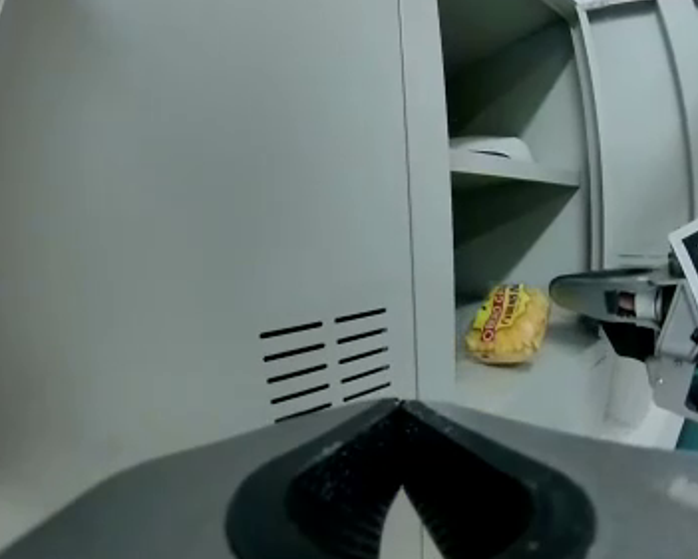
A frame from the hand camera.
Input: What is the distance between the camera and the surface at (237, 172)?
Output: 11.8 cm
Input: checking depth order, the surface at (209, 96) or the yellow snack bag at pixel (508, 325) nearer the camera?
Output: the surface at (209, 96)
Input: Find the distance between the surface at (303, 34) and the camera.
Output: 11.8 cm
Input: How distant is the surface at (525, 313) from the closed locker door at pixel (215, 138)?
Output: 28.6 cm
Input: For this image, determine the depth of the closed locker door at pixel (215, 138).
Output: 11.2 cm
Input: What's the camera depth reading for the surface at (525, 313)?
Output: 26.0 cm
